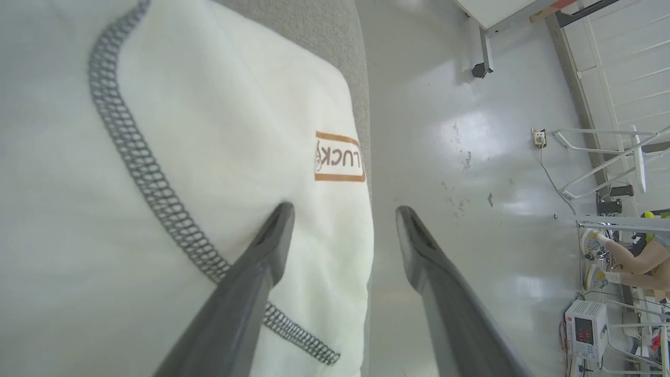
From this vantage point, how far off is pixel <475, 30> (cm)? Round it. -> 104
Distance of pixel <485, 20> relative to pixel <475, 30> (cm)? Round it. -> 9
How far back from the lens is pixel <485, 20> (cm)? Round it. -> 96
